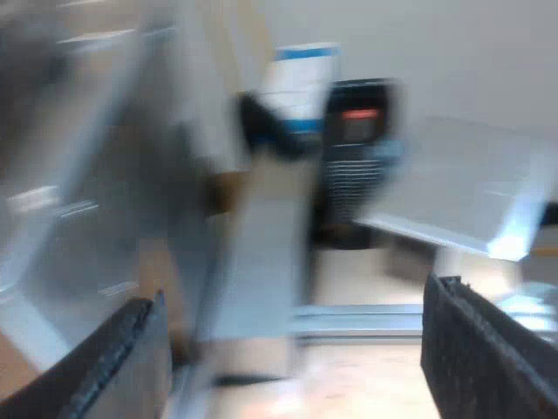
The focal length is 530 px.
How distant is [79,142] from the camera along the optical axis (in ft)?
1.100

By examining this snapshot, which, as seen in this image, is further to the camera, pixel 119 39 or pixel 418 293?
pixel 418 293

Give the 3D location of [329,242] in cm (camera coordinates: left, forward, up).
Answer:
(-5.1, 63.6, -2.8)

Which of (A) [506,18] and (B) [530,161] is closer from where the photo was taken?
(B) [530,161]

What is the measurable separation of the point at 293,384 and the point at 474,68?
470mm

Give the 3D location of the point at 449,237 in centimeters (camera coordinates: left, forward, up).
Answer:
(-14.3, 46.9, -1.7)

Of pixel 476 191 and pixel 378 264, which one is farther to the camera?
pixel 378 264

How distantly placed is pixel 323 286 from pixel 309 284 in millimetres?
15

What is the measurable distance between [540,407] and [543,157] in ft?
1.644

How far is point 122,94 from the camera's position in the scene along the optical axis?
0.394m

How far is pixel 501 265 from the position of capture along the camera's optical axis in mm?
590

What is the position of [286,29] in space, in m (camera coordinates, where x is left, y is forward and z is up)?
(0.001, 0.704, 0.249)

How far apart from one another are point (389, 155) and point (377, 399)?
0.781ft

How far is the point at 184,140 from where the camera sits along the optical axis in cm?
53.5

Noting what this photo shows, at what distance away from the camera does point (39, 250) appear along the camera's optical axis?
28.6 centimetres

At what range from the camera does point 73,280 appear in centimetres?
31.7

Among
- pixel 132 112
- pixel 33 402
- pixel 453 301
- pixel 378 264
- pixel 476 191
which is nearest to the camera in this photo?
pixel 33 402

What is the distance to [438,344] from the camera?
0.109 m

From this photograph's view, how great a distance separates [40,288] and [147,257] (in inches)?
5.40

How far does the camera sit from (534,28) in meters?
0.660

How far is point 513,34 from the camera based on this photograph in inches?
26.34

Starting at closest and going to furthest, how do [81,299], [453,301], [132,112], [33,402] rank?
[33,402] < [453,301] < [81,299] < [132,112]
